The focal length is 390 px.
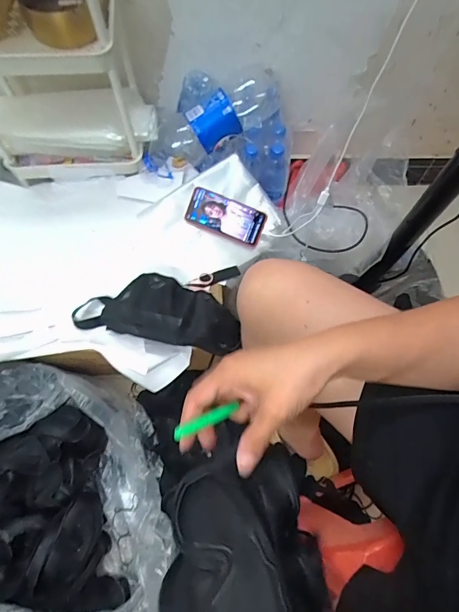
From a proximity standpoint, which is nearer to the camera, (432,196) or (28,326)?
(432,196)

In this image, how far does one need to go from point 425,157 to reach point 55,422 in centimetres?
120.6

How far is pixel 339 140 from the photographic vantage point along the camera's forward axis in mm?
1006

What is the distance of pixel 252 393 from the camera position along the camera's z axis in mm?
327

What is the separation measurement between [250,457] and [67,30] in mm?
778

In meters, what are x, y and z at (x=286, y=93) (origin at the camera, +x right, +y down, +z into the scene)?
(0.145, -0.543, 1.012)

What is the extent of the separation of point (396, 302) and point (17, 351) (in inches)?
35.48

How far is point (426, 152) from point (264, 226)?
618mm

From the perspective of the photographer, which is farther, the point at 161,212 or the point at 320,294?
the point at 161,212

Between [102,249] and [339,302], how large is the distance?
600 mm

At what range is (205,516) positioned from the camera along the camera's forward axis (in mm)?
296

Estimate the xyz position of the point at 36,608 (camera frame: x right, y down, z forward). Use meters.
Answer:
(-0.385, 0.602, 0.781)

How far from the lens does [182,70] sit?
114.0 cm

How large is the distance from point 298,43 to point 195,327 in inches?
25.79

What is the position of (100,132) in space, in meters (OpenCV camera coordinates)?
(-0.272, -0.366, 0.842)

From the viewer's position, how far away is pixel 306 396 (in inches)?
12.15

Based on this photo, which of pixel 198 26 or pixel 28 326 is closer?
pixel 28 326

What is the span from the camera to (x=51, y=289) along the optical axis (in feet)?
2.81

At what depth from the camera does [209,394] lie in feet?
1.10

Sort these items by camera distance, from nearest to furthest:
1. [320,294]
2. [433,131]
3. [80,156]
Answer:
1. [320,294]
2. [80,156]
3. [433,131]

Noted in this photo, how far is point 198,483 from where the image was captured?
1.040 ft

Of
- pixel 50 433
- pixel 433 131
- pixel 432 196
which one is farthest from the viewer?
pixel 433 131

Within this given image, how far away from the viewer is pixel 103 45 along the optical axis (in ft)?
2.07
